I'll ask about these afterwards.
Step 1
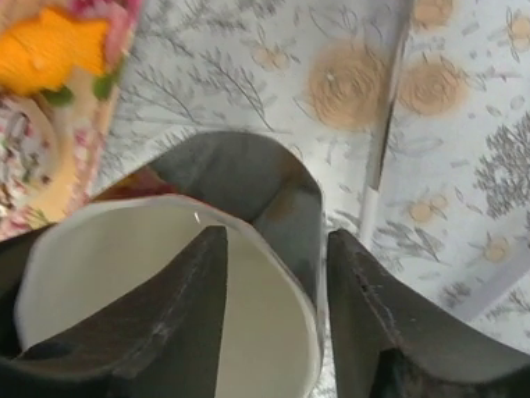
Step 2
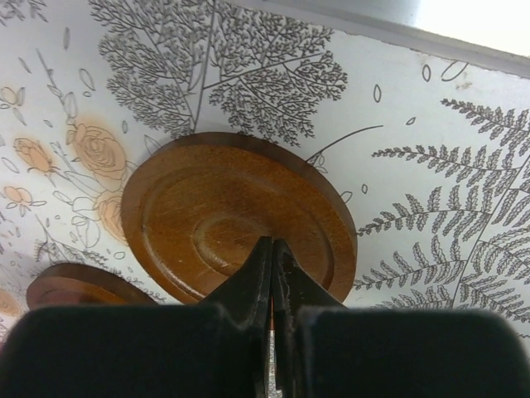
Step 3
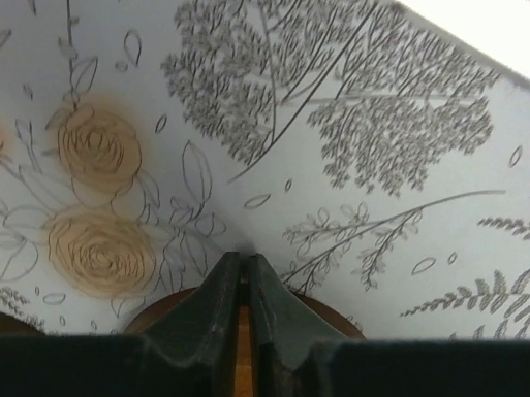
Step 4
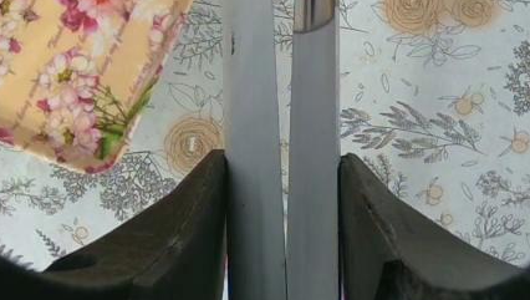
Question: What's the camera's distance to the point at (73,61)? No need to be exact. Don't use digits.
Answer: Three hundred thirty-nine millimetres

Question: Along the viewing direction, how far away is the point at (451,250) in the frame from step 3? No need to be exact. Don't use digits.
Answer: One hundred forty-five millimetres

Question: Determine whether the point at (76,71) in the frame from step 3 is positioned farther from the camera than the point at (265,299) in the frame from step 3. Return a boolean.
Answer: True

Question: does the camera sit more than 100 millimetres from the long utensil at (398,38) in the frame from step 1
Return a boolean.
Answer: True

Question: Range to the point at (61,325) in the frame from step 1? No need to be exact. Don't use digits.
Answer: One hundred seventy-eight millimetres

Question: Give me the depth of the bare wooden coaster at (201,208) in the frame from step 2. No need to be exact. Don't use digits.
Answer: One hundred fifty-six millimetres

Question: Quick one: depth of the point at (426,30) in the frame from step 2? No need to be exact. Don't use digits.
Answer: One hundred eleven millimetres

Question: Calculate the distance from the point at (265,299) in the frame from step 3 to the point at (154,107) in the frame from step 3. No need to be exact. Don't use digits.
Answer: Sixty-four millimetres

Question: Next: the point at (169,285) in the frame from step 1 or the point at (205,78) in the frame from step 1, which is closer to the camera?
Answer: The point at (169,285) in the frame from step 1

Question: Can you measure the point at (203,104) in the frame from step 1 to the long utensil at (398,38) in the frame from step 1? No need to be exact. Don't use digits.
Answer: One hundred six millimetres

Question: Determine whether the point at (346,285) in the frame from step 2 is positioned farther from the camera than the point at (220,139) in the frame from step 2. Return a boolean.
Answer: True

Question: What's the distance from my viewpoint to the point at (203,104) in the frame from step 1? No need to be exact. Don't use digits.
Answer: Three hundred seventeen millimetres

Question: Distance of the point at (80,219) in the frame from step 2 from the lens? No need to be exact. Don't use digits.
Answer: One hundred ninety-four millimetres

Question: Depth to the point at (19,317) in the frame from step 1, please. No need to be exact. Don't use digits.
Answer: One hundred sixty-six millimetres

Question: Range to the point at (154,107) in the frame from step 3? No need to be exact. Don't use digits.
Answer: One hundred twenty-six millimetres

